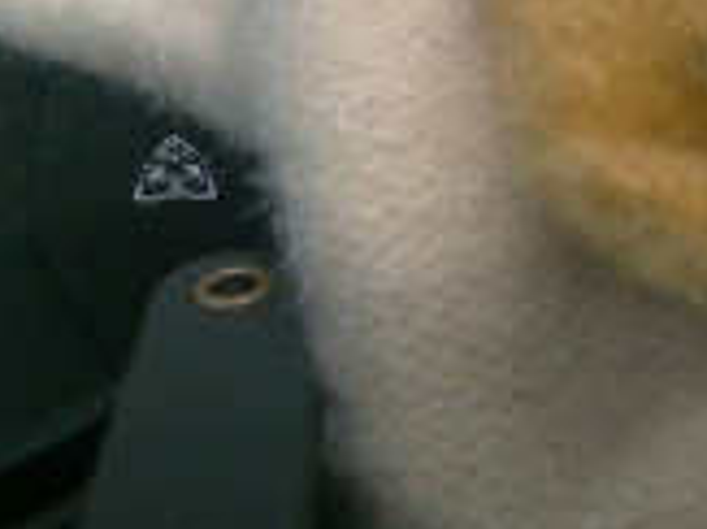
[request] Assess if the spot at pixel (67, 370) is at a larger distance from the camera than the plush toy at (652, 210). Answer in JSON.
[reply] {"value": true}
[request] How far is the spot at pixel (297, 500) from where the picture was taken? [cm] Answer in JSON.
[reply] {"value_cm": 6}
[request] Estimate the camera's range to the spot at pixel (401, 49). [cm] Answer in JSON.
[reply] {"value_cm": 7}
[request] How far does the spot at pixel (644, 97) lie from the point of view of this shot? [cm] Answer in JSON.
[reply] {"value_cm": 6}
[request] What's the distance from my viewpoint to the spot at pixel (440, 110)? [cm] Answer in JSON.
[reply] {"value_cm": 7}
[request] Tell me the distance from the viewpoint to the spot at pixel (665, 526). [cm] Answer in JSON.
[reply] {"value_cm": 7}
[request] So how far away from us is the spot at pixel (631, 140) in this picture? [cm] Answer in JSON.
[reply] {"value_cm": 6}
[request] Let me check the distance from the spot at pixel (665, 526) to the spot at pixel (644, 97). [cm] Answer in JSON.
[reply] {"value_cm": 3}
